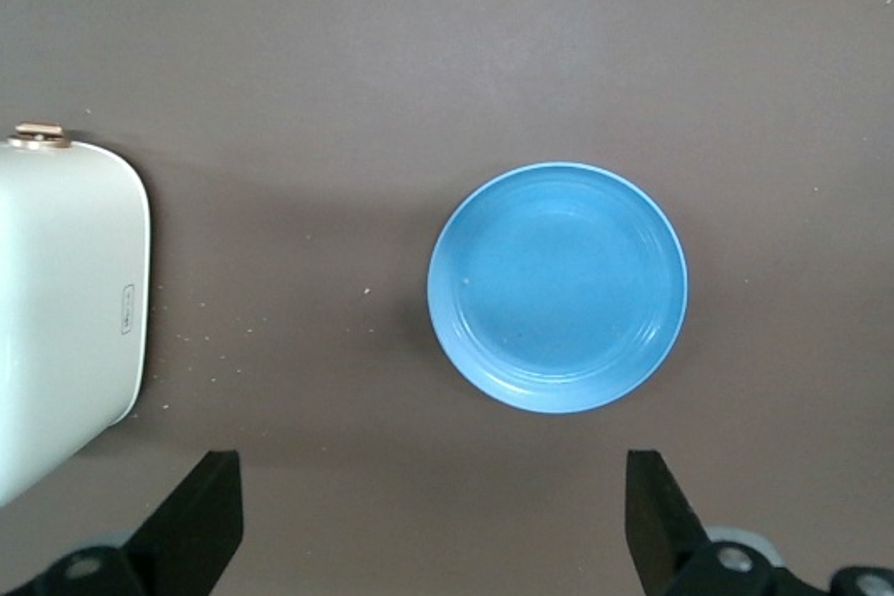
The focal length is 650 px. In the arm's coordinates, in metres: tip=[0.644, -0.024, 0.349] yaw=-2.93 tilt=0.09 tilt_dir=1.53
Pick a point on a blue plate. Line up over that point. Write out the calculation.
Blue plate: pixel (556, 287)
Where the gripper would land: (474, 218)
Error right in the picture ≈ 0.063 m
Error up in the picture ≈ -0.058 m
Picture right, in the arm's axes = (cos(yaw), sin(yaw)) = (cos(-2.93), sin(-2.93)) = (-0.978, -0.210)
Picture up, in the arm's axes = (-sin(yaw), cos(yaw)) = (0.210, -0.978)
Move = error right × picture right + error up × picture up = 0.063 × (-0.978, -0.210) + (-0.058) × (0.210, -0.978) = (-0.074, 0.043) m
Target = tip + move = (0.644, -0.024) + (-0.074, 0.043) = (0.570, 0.019) m
Length of the move = √((-0.074)² + 0.043²) = 0.086 m
Lined up before moving (within 0.02 m)? 0.086 ≥ 0.02, so no
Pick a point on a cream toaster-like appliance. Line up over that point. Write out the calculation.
Cream toaster-like appliance: pixel (34, 313)
Where the gripper would land: (474, 218)
Error right in the picture ≈ -0.257 m
Error up in the picture ≈ -0.031 m
Picture right, in the arm's axes = (cos(yaw), sin(yaw)) = (cos(-2.93), sin(-2.93)) = (-0.978, -0.210)
Picture up, in the arm's axes = (-sin(yaw), cos(yaw)) = (0.210, -0.978)
Move = error right × picture right + error up × picture up = -0.257 × (-0.978, -0.210) + (-0.031) × (0.210, -0.978) = (0.245, 0.084) m
Target = tip + move = (0.644, -0.024) + (0.245, 0.084) = (0.889, 0.060) m
Length of the move = √(0.245² + 0.084²) = 0.259 m
Lined up before moving (within 0.02 m)? 0.259 ≥ 0.02, so no
